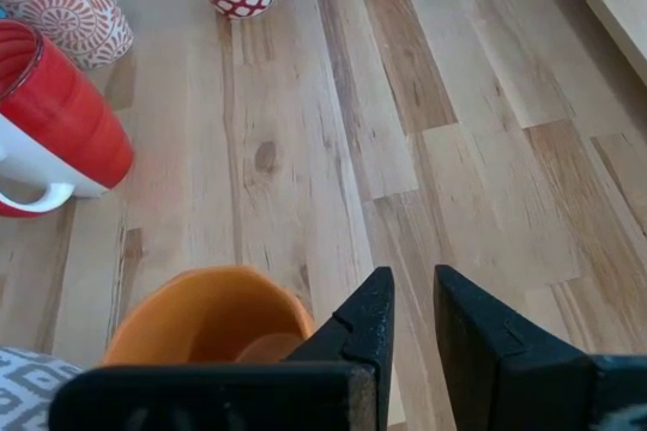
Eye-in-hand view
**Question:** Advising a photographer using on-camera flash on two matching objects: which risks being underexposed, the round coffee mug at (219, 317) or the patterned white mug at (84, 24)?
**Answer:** the patterned white mug

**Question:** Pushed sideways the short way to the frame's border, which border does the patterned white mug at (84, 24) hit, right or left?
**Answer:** left

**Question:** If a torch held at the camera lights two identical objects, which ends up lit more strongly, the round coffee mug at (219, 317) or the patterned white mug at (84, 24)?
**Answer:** the round coffee mug

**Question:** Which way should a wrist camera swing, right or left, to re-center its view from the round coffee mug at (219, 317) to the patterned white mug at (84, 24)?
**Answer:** left

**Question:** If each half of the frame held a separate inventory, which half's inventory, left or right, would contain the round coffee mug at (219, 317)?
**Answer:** left

